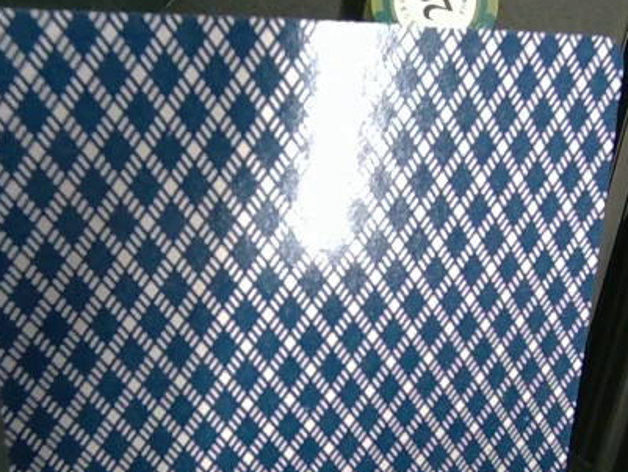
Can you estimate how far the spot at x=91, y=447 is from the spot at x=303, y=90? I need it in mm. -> Around 45 mm.
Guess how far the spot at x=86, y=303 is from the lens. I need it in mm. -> 64 mm from the camera.
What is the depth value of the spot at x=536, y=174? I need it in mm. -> Roughly 70 mm.
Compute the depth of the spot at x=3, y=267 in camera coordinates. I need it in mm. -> Around 62 mm.
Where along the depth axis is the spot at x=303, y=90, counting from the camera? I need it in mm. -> The depth is 63 mm.
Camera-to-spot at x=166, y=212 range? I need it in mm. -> It's about 63 mm away.
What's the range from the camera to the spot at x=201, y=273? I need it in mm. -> Approximately 65 mm.
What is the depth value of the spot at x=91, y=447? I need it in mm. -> Maybe 67 mm.
